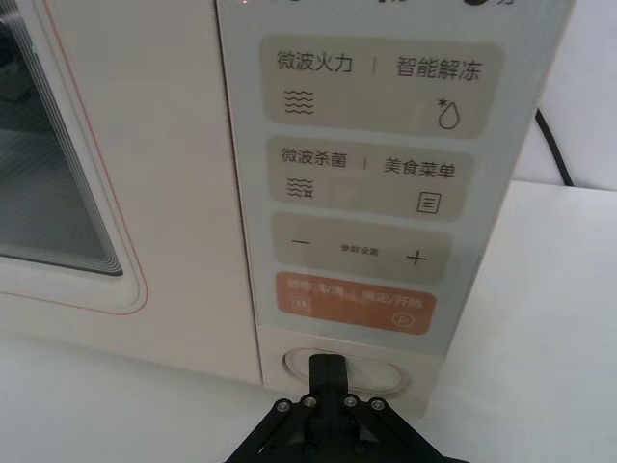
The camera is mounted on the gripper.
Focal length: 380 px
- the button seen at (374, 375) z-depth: 16.8 centimeters.
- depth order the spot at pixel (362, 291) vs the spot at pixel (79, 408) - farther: The spot at pixel (79, 408).
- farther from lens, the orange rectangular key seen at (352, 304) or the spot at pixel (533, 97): The orange rectangular key seen at (352, 304).
